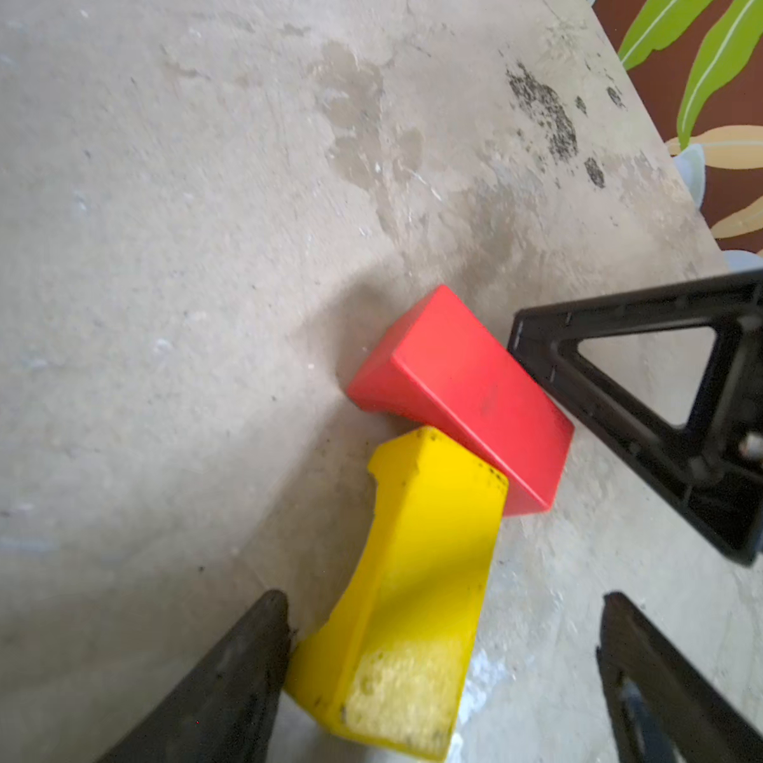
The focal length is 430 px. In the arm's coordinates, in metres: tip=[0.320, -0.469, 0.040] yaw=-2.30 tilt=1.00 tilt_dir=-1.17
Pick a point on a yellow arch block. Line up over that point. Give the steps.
Yellow arch block: pixel (417, 561)
Where the gripper would land: (440, 624)
Offset right in the picture ~ -0.007 m
Offset up in the picture ~ 0.012 m
Picture right, in the arm's axes = (cos(yaw), sin(yaw)) = (cos(-2.30), sin(-2.30)) = (-0.666, -0.746)
Picture up, in the arm's axes = (-sin(yaw), cos(yaw)) = (0.746, -0.666)
Move = offset right * picture right + offset up * picture up = -0.007 * (-0.666, -0.746) + 0.012 * (0.746, -0.666) = (0.014, -0.003) m
Target = tip + move = (0.320, -0.469) + (0.014, -0.003) = (0.334, -0.472) m
Length of the move = sqrt(0.014**2 + (-0.003)**2) = 0.014 m
Lined up already (within 0.02 m)? 0.014 < 0.02, so yes
